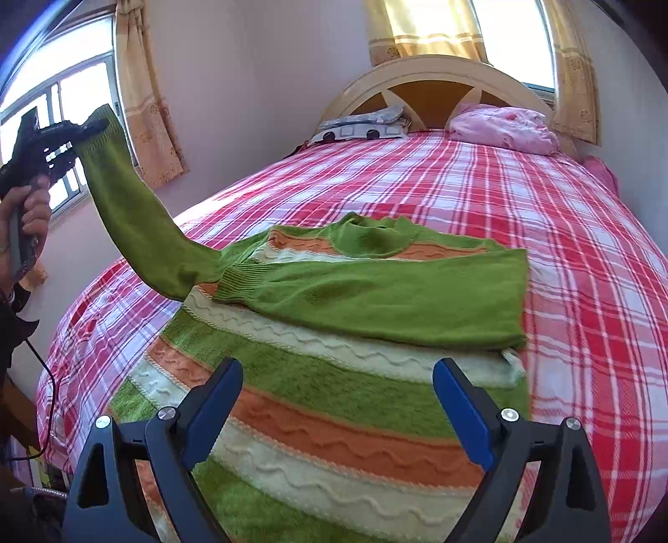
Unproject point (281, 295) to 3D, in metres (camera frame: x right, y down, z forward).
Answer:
(-0.061, 0.009, 0.284)

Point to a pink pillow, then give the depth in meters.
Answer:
(505, 125), 0.836 meters

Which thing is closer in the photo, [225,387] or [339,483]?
[225,387]

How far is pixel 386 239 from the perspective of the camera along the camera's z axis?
1.133 feet

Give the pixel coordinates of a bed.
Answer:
(564, 234)

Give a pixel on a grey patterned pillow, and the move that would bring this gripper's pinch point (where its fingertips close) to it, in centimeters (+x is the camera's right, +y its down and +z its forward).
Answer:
[363, 125], offset (16.0, -98.9, 116.6)

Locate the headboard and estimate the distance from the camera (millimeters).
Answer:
(430,79), 1127 millimeters

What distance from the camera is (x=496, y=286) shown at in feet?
0.747

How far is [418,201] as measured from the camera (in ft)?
1.519

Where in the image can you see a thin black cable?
[54,390]

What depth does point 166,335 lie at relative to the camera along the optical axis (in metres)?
0.282

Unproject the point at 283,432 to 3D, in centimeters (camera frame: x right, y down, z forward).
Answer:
(-3.9, 10.7, 16.8)

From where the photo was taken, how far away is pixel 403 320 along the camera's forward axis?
22.6 cm

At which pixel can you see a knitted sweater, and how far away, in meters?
(334, 401), 0.184 meters

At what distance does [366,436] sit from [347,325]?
0.104 metres

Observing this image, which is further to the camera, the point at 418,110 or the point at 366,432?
the point at 418,110

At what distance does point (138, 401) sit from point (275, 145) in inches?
91.78

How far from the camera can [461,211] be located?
396mm

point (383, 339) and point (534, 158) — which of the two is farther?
point (534, 158)

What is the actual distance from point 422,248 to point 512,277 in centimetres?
13.2

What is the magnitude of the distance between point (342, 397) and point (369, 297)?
0.111m

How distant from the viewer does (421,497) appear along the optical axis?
11.2cm

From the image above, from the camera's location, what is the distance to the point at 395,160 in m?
0.787
